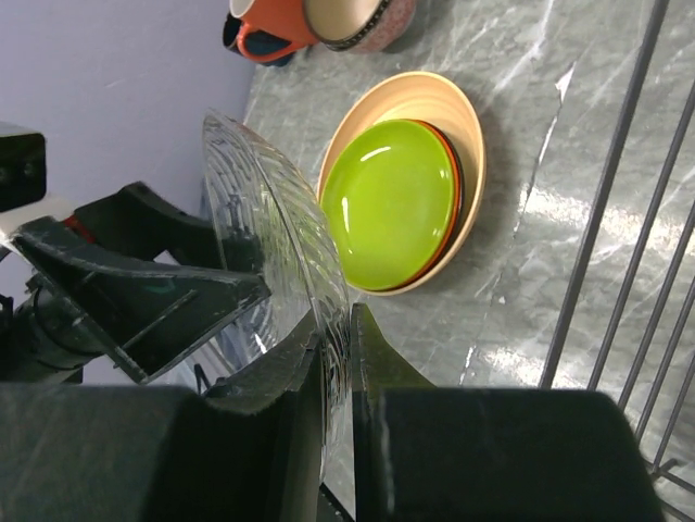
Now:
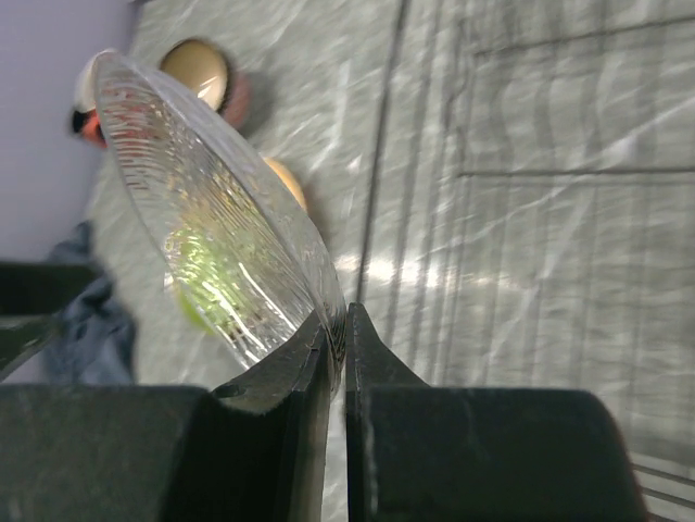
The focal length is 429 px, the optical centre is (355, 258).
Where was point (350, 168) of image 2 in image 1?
[554, 88]
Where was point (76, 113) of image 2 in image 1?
[229, 20]
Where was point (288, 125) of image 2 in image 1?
[469, 25]
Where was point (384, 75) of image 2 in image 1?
out of view
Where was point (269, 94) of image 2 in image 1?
out of view
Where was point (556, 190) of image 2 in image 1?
out of view
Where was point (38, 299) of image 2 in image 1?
[169, 242]
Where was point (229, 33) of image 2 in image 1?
out of view
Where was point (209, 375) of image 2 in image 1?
hidden
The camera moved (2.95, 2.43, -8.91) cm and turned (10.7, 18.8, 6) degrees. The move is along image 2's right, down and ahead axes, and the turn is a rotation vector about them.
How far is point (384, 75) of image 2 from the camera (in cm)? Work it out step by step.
In image 1: out of view, so can't triangulate
Estimated depth ≈ 43.8 cm
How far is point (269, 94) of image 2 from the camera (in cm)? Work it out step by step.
In image 1: out of view, so can't triangulate
Estimated depth ≈ 52.1 cm
